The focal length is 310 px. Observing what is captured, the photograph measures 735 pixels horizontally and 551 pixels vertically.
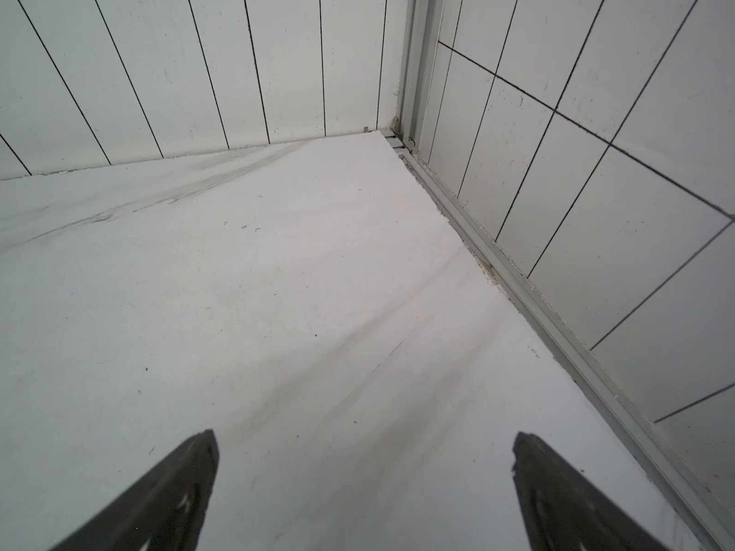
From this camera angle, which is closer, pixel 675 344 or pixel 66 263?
pixel 675 344

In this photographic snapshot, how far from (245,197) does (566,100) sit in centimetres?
28.7

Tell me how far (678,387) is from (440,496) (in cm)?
18.6

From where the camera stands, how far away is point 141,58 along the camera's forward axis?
31.0cm

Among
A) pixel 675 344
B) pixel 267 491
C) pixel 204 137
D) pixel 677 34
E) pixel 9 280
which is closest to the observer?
pixel 267 491

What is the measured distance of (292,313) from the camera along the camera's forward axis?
21.9cm

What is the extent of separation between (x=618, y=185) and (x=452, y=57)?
8.86 inches

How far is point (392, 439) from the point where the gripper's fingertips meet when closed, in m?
0.082

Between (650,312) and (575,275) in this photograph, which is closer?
(650,312)

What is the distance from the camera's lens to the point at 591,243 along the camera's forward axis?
0.804 feet

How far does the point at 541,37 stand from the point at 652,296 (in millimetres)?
199

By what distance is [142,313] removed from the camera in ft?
0.701

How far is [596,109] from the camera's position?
219 millimetres

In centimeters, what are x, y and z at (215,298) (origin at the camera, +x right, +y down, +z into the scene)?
(-11.2, 1.6, 22.5)

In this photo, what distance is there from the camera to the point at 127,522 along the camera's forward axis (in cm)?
6.1

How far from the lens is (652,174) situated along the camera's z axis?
0.647 feet

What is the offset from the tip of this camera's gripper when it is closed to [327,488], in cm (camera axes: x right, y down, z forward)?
(-2.0, 4.8, 5.8)

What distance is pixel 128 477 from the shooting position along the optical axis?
15.2 cm

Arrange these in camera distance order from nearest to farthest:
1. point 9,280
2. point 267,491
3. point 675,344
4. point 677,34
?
point 267,491 → point 677,34 → point 675,344 → point 9,280

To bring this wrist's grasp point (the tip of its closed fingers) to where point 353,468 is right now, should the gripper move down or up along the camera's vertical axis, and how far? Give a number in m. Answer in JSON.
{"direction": "down", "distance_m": 0.042}

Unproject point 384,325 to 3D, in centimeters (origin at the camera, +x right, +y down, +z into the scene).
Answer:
(1.1, 3.3, 21.6)

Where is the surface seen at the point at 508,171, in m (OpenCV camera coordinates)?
(0.139, -0.096, 0.307)

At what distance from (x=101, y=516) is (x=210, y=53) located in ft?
1.287

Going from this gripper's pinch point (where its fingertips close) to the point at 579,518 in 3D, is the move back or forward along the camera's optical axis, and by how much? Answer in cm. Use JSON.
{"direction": "back", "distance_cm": 2.7}

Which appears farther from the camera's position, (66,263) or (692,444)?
(66,263)

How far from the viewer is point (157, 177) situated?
32.1 cm

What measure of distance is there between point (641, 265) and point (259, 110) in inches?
16.00
